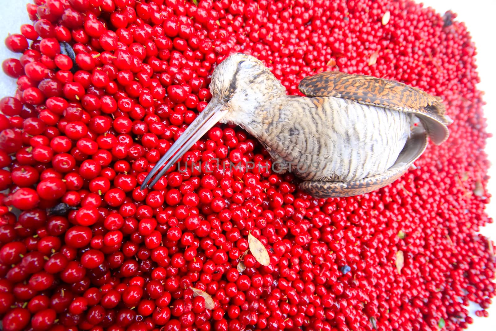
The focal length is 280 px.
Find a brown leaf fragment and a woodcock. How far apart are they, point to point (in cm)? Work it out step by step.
Brown leaf fragment: at (258, 250), depth ≈ 19.7 cm
Woodcock: at (320, 125), depth ≈ 20.1 cm
Offset in the image plane ≈ 9.8 cm
Depth offset = 20.1 - 19.7 = 0.4 cm
Distance = √(offset in the image plane² + depth offset²) = √(9.8² + 0.4²) = 9.8 cm
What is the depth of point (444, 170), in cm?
29.3
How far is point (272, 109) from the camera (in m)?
0.214
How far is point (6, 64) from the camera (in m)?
0.162
